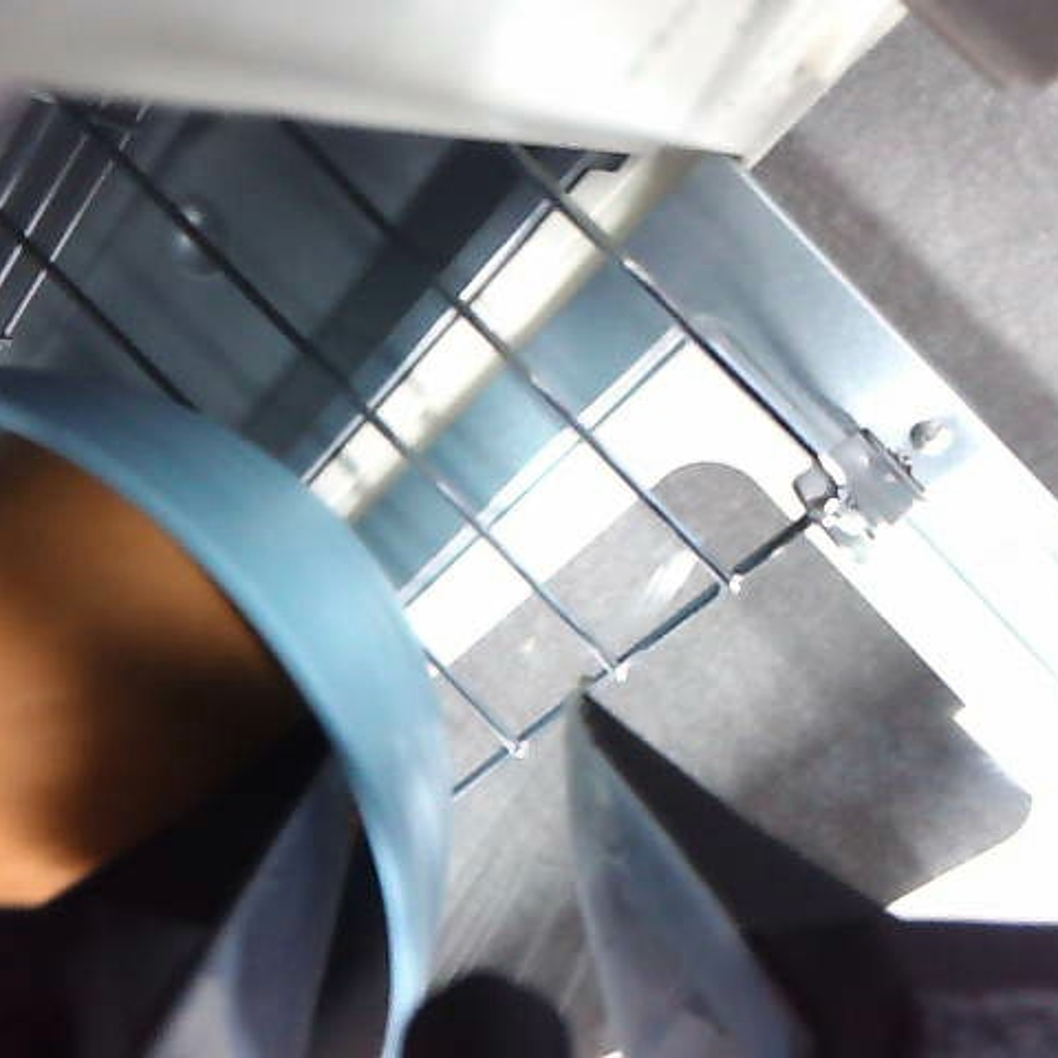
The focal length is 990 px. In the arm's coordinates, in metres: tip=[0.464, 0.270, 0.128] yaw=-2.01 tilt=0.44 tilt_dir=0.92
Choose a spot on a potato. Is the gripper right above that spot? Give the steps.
Potato: at (38, 664)
Spot straight below the gripper: (471, 717)
Offset right in the image ≈ -0.035 m
Offset up in the image ≈ 0.016 m
Image right, in the arm's axes = (cos(yaw), sin(yaw)) = (cos(-2.01), sin(-2.01)) = (-0.425, -0.905)
Image up, in the arm's axes = (-sin(yaw), cos(yaw)) = (0.905, -0.425)
Move = offset right * image right + offset up * image up = -0.035 * (-0.425, -0.905) + 0.016 * (0.905, -0.425) = (0.029, 0.025) m
Target = tip + move = (0.464, 0.270) + (0.029, 0.025) = (0.493, 0.295) m
Distance to move = sqrt(0.029^2 + 0.025^2) = 0.038 m
Lined up (within 0.02 m)? 0.038 >= 0.02, so no
